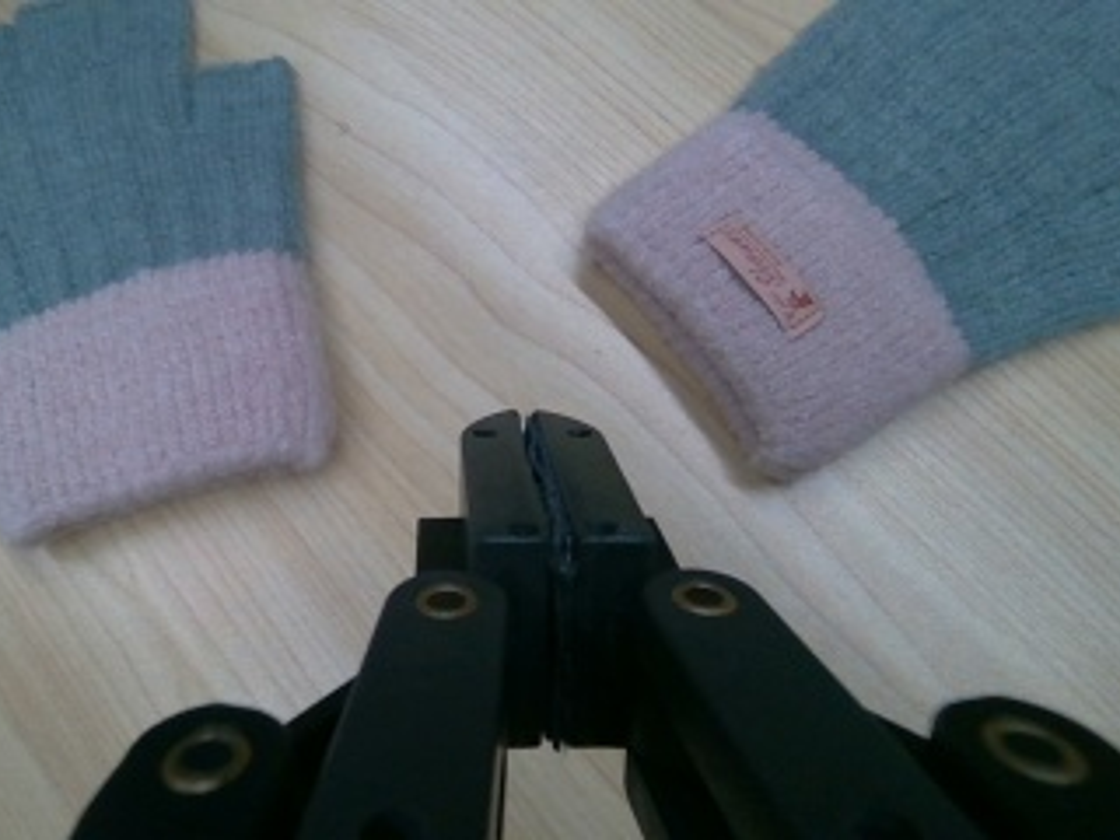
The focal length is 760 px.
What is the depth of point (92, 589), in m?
0.175
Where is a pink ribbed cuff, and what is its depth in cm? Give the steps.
Pixel: (148, 393)
Edges: (119, 285), (173, 491)
Size in the image = √((173 - 119)² + (491 - 285)²) = 213 px
Physical size ≈ 5.2 cm
Depth = focal length × physical size / size in the image = 760 × 5.2 / 213 = 18.6 cm
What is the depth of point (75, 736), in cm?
16.7
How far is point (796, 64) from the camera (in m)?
0.195
